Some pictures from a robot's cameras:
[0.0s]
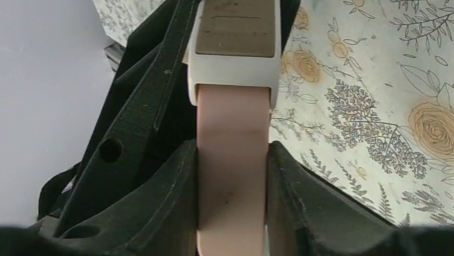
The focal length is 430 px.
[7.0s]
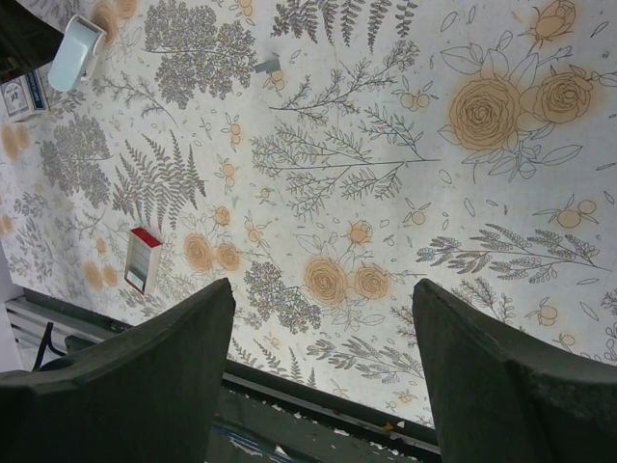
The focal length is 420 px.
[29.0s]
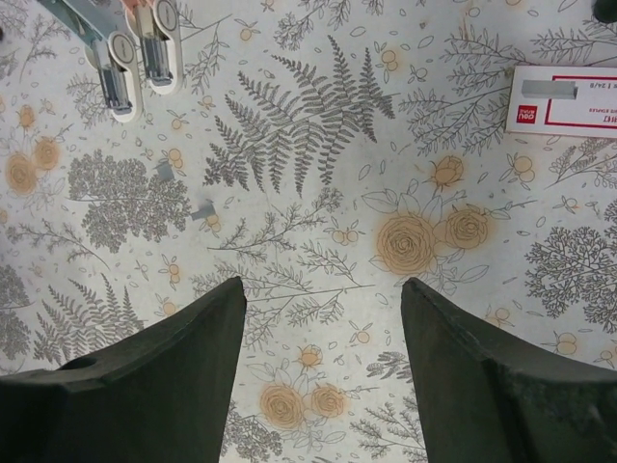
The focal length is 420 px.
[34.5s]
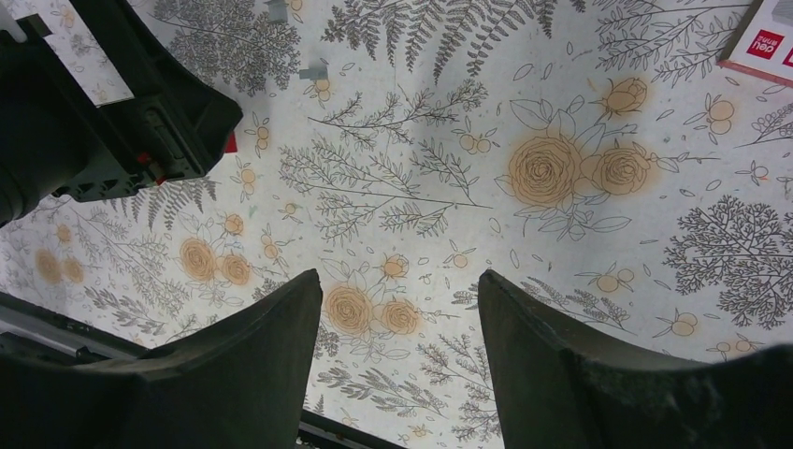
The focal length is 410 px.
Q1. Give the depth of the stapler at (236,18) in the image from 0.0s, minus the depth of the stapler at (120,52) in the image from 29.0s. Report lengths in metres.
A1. -0.174 m

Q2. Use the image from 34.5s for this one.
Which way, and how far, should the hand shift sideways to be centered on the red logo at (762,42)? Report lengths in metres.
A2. 0.161 m right

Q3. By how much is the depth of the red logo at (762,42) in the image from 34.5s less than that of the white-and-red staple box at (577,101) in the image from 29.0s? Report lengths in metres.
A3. 0.050 m

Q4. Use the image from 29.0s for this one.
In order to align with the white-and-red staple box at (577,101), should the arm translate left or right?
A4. right

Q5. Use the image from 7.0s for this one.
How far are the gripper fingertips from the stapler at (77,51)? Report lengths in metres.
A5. 0.399 m

